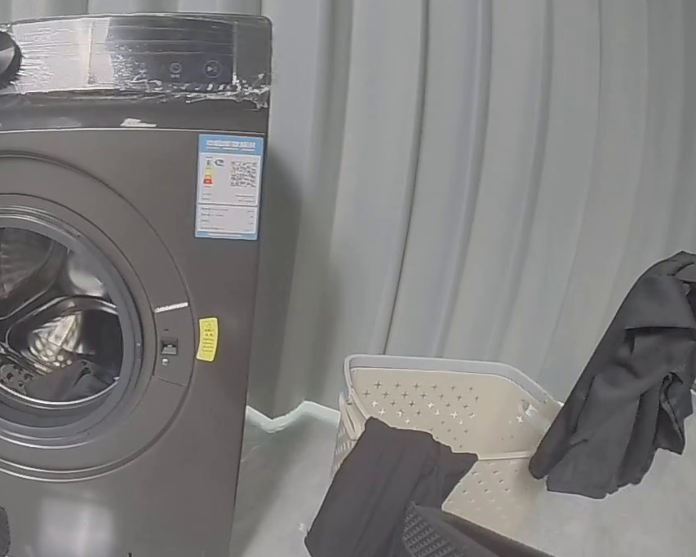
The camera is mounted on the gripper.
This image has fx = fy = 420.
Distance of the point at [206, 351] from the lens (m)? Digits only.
0.473
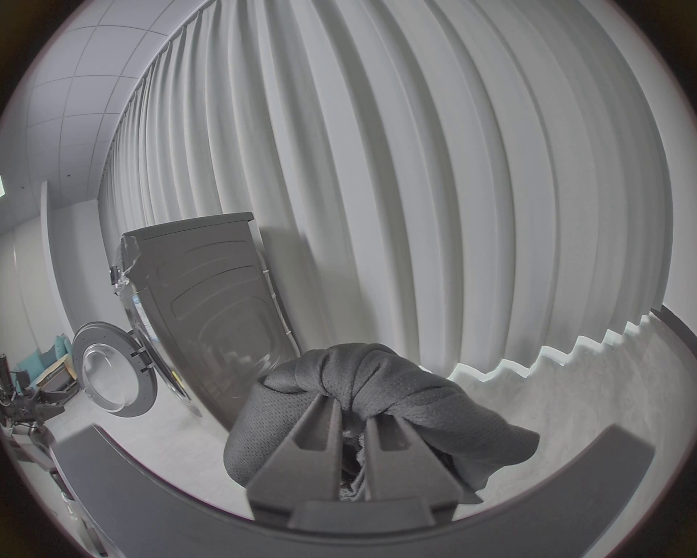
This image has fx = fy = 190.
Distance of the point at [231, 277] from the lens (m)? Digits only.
0.495
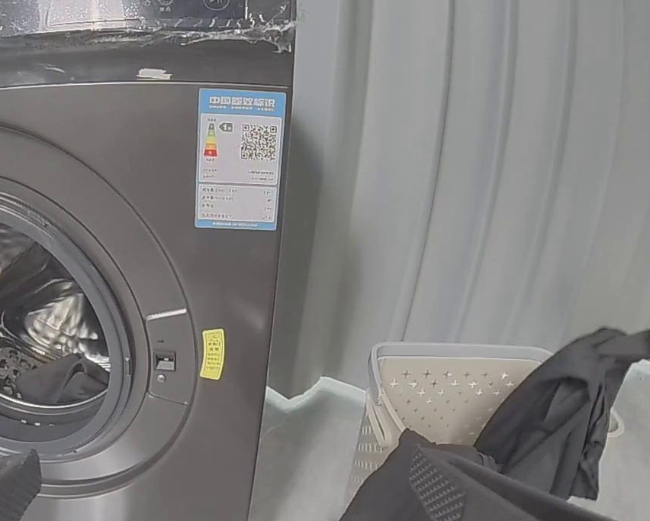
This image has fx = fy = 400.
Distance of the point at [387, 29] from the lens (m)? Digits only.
0.838
